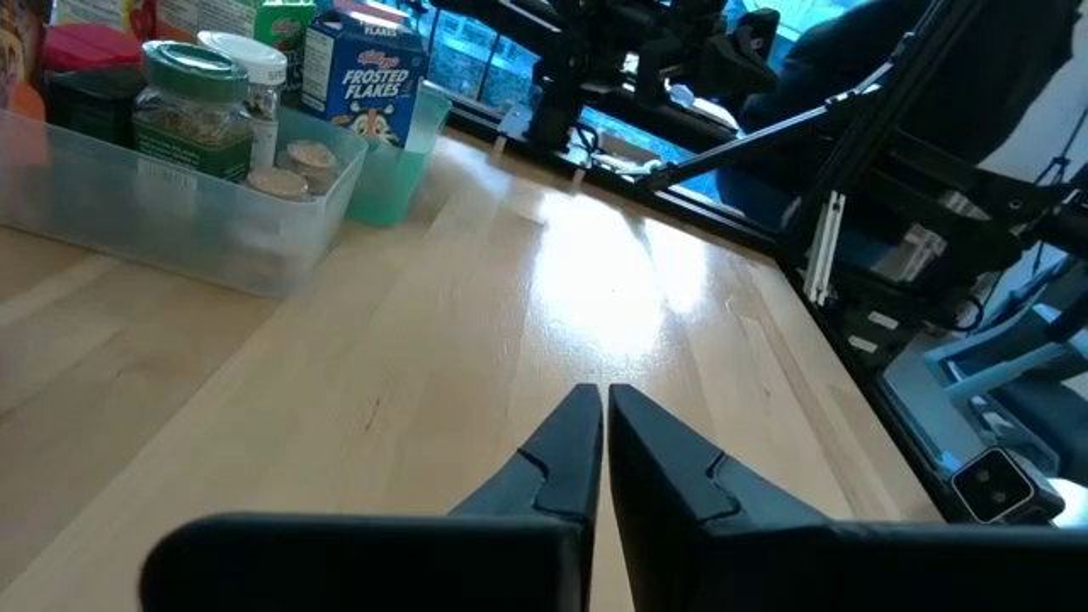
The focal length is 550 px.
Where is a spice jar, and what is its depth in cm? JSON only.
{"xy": [191, 118], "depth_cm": 26.0}
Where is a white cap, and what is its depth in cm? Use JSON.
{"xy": [266, 62], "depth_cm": 29.8}
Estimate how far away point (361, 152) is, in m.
0.357
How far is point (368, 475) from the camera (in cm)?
24.3
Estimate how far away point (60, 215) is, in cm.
27.5
